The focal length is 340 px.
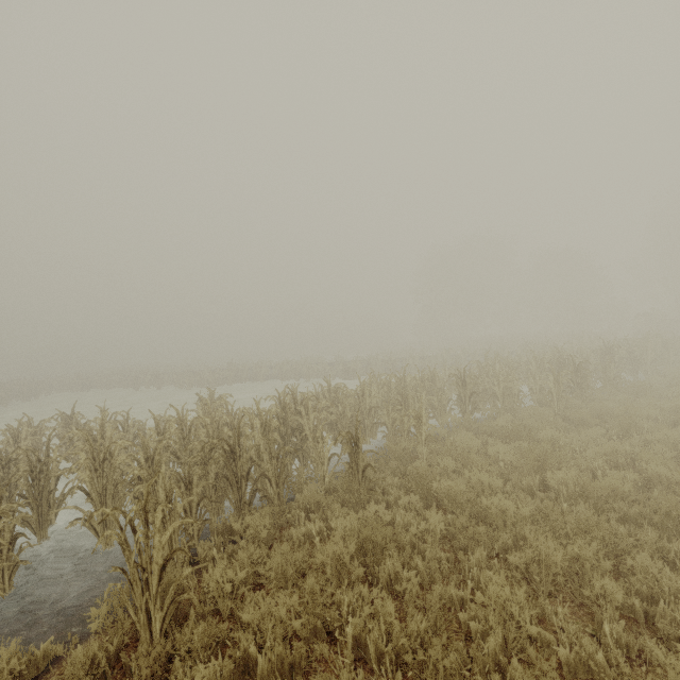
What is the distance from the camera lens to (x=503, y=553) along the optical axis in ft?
15.1

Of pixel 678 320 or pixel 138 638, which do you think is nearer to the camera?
pixel 138 638

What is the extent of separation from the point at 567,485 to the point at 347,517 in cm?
364

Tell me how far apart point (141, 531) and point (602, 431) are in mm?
9553

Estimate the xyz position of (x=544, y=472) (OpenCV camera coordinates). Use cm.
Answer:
(398, 257, 661)

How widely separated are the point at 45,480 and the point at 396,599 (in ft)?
21.6

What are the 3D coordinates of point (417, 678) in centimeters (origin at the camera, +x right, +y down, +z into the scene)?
(70, 308, 310)

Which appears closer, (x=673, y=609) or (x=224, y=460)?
(x=673, y=609)

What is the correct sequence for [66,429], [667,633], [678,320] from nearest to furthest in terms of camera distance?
[667,633], [66,429], [678,320]

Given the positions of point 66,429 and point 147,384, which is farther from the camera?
point 147,384

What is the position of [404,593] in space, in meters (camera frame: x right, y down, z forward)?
(0.78, 3.06, 4.11)

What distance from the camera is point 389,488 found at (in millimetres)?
6227

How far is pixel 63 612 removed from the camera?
173 inches

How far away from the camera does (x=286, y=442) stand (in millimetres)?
8172

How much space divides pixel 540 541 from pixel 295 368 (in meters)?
23.7

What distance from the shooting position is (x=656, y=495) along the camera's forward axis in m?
5.21

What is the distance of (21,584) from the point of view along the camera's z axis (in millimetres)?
5059

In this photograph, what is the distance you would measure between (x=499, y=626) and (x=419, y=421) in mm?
4507

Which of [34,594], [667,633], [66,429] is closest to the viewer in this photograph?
[667,633]

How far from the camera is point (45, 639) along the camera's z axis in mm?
3977

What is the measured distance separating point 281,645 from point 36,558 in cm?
536

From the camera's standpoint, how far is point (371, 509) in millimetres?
5227
